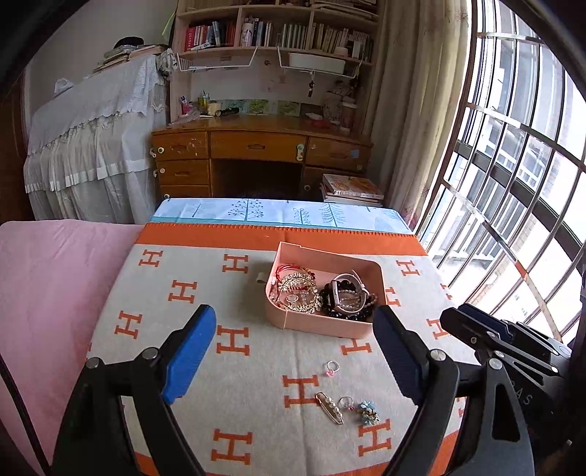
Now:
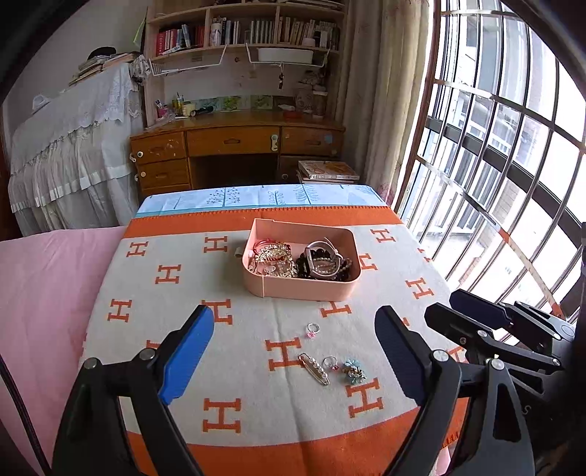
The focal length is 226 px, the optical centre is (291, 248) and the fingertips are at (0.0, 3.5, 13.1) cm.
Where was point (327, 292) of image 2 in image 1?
[349, 329]
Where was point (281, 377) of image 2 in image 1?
[296, 415]
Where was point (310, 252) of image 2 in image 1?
[336, 284]
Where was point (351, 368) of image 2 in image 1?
[366, 410]
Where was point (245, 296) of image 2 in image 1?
[264, 325]
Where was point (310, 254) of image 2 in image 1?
[336, 287]
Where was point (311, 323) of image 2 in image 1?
[331, 361]
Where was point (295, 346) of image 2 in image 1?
[312, 384]
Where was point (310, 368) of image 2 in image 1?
[326, 407]
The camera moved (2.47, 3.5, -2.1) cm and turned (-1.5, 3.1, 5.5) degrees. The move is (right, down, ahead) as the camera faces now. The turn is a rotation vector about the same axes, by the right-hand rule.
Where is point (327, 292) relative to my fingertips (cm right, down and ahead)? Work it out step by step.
In image 1: (349, 329)
Lens distortion: too large to triangulate
Depth by eye ≈ 31.6 cm
Right of the camera ≈ 5.1 cm
Down from the camera ≈ 6.3 cm
From the fingertips = (right, down, depth) - fingertips = (5.1, 6.3, 31.6) - (0.0, 3.5, 13.1) = (5.1, 2.8, 18.5) cm
Between the fingers? no
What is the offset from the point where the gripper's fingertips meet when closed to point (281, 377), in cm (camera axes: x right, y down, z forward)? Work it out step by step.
In image 1: (296, 415)
Lens distortion: too large to triangulate
Depth by eye ≈ 24.2 cm
Right of the camera ≈ -1.2 cm
Down from the camera ≈ 15.8 cm
From the fingertips = (right, down, depth) - fingertips = (-1.2, 15.8, 24.2) - (0.0, 3.5, 13.1) = (-1.2, 12.3, 11.1) cm
Between the fingers? no
